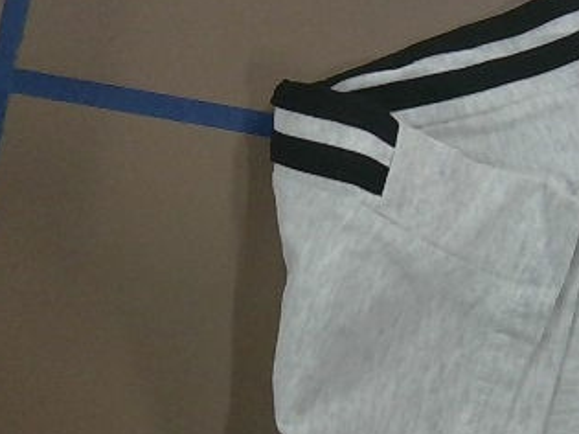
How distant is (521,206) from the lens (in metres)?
0.34

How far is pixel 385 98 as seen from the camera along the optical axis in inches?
13.79

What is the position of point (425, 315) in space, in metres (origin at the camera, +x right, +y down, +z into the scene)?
(0.053, 0.038, 0.329)

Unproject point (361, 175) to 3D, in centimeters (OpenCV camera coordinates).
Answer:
(2.7, -1.6, 32.2)

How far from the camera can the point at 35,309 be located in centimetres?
32.8

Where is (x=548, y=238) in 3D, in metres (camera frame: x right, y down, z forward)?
(0.104, 0.008, 0.339)

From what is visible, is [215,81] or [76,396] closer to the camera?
[76,396]

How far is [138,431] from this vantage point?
323 mm

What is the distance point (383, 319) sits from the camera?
1.062ft

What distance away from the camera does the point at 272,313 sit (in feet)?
1.09

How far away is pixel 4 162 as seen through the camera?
0.34m

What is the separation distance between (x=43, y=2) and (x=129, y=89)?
49 millimetres

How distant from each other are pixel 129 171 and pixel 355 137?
0.09 metres

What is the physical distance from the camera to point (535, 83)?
356mm

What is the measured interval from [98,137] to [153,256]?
2.06 inches

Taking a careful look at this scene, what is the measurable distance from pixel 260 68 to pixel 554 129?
12.5 cm

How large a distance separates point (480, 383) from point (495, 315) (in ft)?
0.09

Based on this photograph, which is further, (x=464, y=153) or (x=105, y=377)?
(x=464, y=153)

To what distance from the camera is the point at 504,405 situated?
12.98 inches

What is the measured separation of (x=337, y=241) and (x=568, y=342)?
0.10 meters
